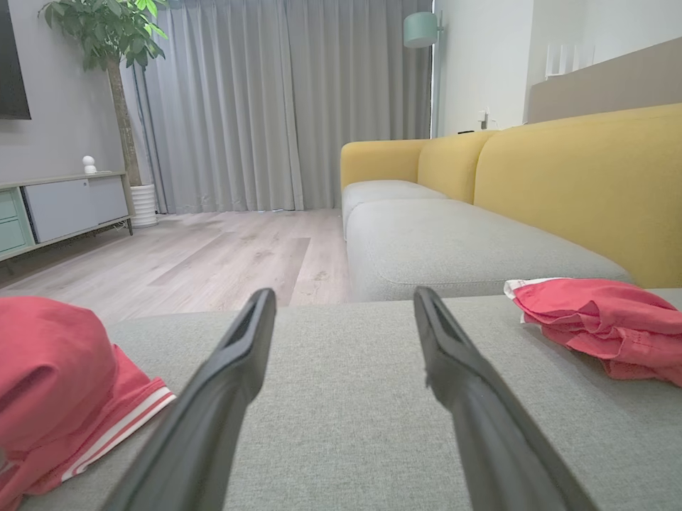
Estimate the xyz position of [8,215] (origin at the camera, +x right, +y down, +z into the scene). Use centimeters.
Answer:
(-170.2, -20.8, 173.6)

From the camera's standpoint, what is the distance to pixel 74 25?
253.7 cm

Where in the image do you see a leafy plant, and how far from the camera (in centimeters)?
(108, 28), 257.4 centimeters

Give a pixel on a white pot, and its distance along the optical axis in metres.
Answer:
[143,204], 3.063 metres

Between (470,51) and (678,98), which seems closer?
(678,98)

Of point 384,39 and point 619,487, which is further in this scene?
point 384,39

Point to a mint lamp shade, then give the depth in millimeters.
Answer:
(420, 30), 2944 millimeters

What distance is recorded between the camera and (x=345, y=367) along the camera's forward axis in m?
0.34

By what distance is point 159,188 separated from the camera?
3.75 meters

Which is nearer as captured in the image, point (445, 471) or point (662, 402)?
point (445, 471)

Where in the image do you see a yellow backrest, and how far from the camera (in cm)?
[634, 184], 76.6 cm

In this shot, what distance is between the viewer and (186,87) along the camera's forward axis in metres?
3.53

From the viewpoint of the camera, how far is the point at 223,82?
3.53m

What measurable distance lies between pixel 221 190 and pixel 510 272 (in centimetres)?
356.6

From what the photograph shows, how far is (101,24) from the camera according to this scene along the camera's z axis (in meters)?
2.53

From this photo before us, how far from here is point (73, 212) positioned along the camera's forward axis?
2.17 m

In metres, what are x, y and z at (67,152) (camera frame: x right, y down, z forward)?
(-2.061, -0.777, 2.606)

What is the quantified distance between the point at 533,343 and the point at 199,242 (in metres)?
2.47

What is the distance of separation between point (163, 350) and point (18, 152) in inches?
106.11

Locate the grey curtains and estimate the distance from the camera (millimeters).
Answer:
(256, 106), 3578 millimeters

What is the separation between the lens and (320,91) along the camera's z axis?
357.0cm

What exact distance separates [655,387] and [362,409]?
9.96 inches
